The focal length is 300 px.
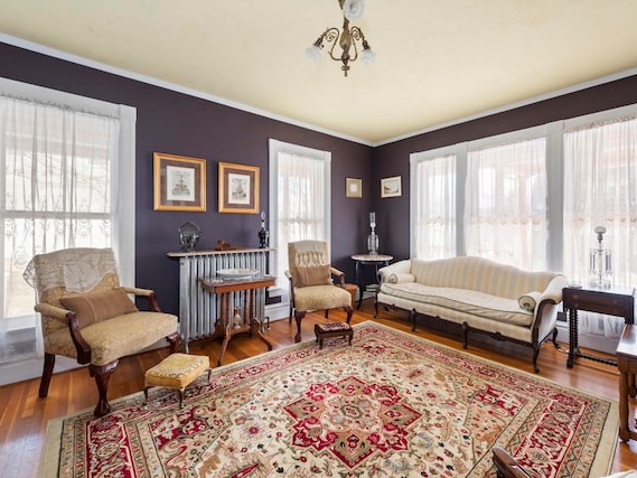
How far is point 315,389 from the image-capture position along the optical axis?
2285mm

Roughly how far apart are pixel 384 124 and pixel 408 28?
220 cm

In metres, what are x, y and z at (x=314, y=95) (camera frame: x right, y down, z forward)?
(-0.04, -1.66, 3.48)

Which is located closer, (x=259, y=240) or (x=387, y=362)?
(x=387, y=362)

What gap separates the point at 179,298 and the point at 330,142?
3.15m

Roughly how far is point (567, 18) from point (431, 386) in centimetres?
289

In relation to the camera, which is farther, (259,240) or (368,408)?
(259,240)

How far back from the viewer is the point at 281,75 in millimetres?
3027

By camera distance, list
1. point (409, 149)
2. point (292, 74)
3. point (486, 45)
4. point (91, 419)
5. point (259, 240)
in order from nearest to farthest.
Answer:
1. point (91, 419)
2. point (486, 45)
3. point (292, 74)
4. point (259, 240)
5. point (409, 149)

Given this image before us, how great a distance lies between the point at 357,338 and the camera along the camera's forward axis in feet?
10.9

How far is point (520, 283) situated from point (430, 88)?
2416 millimetres

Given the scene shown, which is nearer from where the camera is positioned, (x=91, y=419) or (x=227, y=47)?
(x=91, y=419)

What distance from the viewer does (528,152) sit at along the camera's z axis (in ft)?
11.4

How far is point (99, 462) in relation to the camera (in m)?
1.61

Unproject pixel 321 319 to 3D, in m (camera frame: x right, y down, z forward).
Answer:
(0.06, 1.12, 4.15)

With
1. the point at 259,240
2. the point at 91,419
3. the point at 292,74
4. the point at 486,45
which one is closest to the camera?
the point at 91,419

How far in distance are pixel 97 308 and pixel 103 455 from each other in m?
1.10

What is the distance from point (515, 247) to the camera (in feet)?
11.8

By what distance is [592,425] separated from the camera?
180 cm

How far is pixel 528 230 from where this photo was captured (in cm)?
349

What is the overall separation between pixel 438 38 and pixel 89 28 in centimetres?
272

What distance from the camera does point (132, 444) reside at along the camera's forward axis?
1735 mm

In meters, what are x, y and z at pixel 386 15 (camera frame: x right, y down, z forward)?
(0.49, -1.60, 2.12)
